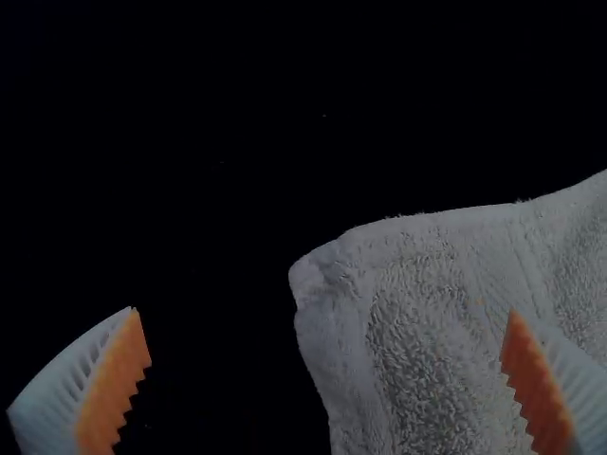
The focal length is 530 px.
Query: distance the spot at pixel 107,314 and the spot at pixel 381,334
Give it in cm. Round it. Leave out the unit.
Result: 9
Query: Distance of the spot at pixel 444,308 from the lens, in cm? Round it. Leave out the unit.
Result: 16
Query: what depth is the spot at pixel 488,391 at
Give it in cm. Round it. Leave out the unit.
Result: 14
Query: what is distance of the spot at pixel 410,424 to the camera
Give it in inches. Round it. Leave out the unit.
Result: 6
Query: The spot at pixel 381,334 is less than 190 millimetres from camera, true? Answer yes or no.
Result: Yes
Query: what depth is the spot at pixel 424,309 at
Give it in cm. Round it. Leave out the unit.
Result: 16
